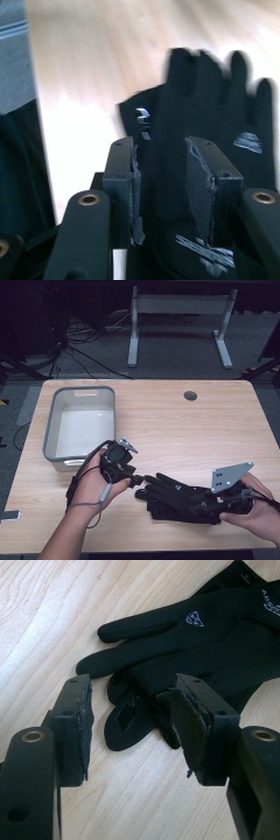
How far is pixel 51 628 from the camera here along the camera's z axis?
19.4cm

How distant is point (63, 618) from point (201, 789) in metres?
0.17

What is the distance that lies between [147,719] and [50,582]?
5.47 inches

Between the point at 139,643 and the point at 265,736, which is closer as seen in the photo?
the point at 265,736

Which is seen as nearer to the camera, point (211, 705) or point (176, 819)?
point (211, 705)

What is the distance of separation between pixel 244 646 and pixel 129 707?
107 mm

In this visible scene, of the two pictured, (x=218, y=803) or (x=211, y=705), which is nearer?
(x=211, y=705)

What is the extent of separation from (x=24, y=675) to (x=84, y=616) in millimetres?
71

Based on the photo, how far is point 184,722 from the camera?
0.322 ft

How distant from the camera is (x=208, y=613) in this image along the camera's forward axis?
0.21 meters

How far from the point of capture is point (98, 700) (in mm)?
191

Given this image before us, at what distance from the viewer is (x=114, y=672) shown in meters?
0.19

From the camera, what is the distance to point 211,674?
7.88 inches

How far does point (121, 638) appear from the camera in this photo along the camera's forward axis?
19.9 centimetres

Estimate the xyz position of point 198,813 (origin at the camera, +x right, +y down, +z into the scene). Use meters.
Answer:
(0.043, 0.085, 0.193)

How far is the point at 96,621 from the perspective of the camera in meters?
0.21

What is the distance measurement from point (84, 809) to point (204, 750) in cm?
11.8

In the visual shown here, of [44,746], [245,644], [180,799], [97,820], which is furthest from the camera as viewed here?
[245,644]

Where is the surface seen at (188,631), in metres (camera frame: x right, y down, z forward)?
(0.038, -0.055, 0.206)

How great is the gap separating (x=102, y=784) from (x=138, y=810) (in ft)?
0.10

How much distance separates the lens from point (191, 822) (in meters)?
0.19

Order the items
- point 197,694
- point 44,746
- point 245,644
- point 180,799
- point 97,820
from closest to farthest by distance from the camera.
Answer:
point 44,746 → point 197,694 → point 97,820 → point 180,799 → point 245,644

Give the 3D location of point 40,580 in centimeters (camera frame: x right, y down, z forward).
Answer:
(-8.3, -10.0, 20.1)
